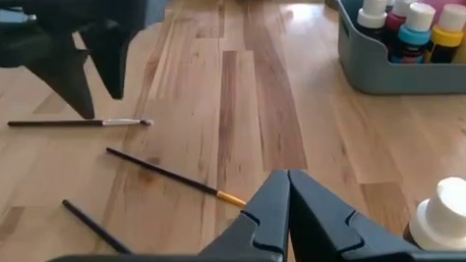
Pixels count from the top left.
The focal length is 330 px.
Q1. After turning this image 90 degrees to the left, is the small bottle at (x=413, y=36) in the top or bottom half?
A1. top

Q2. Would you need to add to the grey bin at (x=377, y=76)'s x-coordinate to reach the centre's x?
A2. no

